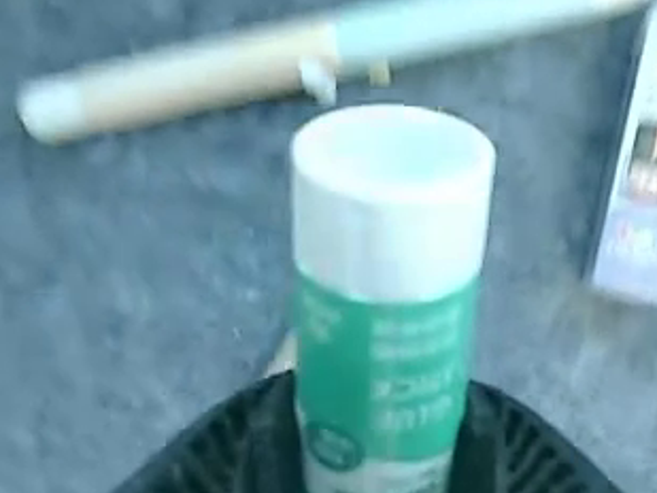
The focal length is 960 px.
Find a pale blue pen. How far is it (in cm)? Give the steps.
Position in the image: (377, 35)
Endpoints: (332, 10), (348, 76)
Size in pixels = sqrt((348 - 332)**2 + (76 - 10)**2) = 68 px
Real size ~ 1.5 cm
Depth = focal length * real size / size in pixels = 960 * 1.5 / 68 = 21.2 cm
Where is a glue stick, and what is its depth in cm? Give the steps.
Position in the image: (392, 385)
Endpoints: (298, 414), (462, 414)
Size in pixels = 462 - 298 = 164 px
Real size ~ 2.0 cm
Depth = focal length * real size / size in pixels = 960 * 2.0 / 164 = 11.7 cm
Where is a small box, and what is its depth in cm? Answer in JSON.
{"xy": [647, 188], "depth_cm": 20.0}
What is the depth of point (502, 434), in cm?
11.5
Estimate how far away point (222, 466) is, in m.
0.108
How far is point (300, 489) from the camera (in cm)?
12.2
